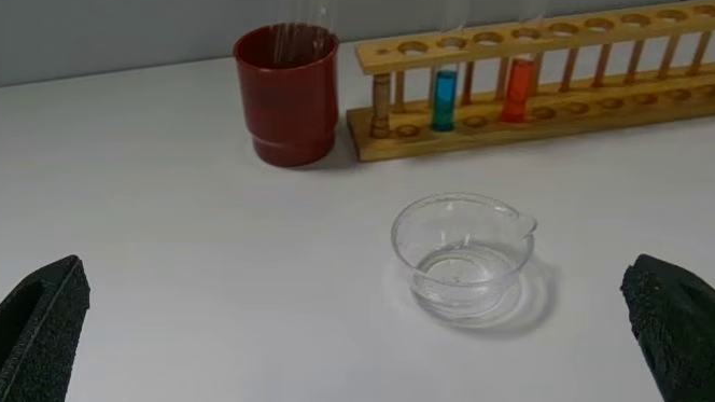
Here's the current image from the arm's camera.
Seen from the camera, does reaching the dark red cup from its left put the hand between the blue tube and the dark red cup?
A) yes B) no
B
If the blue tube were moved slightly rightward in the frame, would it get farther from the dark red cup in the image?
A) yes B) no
A
